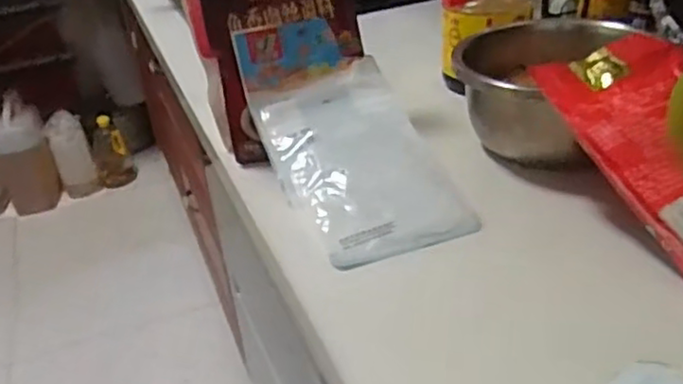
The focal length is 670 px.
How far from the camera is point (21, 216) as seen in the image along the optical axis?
2.643 metres

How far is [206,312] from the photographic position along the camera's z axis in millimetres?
1890

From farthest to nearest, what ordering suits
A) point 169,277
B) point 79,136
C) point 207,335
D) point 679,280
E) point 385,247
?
point 79,136 → point 169,277 → point 207,335 → point 385,247 → point 679,280

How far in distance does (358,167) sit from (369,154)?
1.9 centimetres

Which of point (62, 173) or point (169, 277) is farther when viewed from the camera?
point (62, 173)

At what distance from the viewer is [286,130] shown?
2.112 ft

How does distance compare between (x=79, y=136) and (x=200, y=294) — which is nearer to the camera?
(x=200, y=294)

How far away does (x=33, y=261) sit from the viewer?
2232 mm

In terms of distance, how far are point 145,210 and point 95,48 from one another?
25.53 inches

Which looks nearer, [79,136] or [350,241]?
[350,241]

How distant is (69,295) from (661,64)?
1.911 meters

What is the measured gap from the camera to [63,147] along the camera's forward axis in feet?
8.283

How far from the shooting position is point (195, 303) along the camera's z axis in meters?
1.945

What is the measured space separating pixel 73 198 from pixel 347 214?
2.299m

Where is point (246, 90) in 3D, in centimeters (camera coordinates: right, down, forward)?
(-9.3, -9.9, 65.8)

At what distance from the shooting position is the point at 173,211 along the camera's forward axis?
2.413 meters

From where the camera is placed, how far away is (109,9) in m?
2.447

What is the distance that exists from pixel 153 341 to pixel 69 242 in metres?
0.707

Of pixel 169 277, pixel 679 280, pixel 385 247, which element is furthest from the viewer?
pixel 169 277

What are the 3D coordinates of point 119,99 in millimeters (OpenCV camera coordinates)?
(-878, -364, 2673)

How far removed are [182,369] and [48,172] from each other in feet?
3.999

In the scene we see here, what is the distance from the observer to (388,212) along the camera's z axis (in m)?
0.555

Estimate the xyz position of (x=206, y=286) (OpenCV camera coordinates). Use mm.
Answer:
(-403, 281, 1989)
